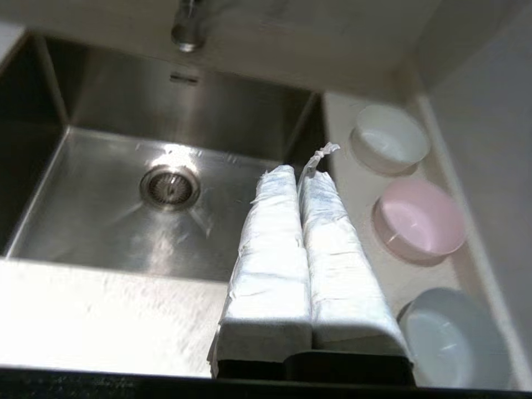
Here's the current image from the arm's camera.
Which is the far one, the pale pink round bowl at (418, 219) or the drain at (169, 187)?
The more distant is the drain.
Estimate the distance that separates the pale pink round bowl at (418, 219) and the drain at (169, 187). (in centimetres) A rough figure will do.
About 46 cm apart.
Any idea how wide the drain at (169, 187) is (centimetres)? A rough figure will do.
12 cm
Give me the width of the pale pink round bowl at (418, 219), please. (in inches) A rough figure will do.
Something like 5 in.
